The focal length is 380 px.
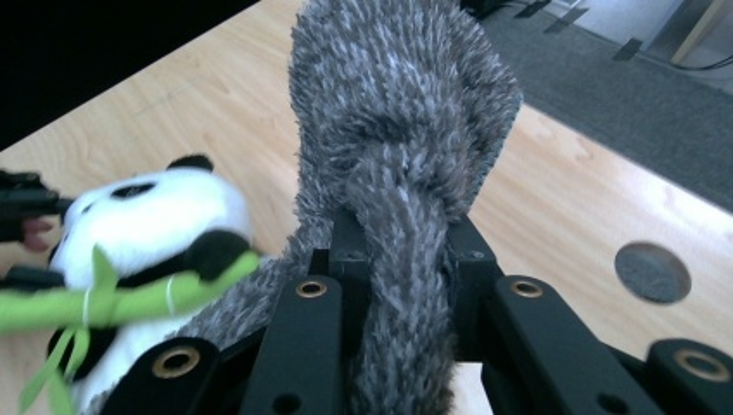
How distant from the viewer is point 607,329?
0.260 meters

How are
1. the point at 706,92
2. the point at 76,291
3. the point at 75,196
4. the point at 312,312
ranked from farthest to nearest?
the point at 706,92
the point at 75,196
the point at 76,291
the point at 312,312

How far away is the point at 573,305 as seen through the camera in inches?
10.66

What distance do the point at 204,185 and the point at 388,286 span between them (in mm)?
212

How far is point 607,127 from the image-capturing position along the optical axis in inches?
44.84

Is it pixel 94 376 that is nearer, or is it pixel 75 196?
pixel 94 376

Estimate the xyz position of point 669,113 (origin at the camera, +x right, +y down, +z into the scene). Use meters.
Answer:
(0.931, -0.287, 1.140)

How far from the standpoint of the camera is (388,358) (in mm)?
73

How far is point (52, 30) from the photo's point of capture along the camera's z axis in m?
0.476

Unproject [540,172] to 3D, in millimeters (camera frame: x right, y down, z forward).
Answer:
(154, -31, 331)

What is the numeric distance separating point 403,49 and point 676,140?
1.353 m

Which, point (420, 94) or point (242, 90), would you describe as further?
point (242, 90)

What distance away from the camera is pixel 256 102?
0.415 meters

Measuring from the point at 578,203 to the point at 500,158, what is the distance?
75mm

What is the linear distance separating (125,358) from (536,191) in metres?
0.313

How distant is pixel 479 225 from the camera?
12.22 inches

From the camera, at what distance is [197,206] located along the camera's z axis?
237mm
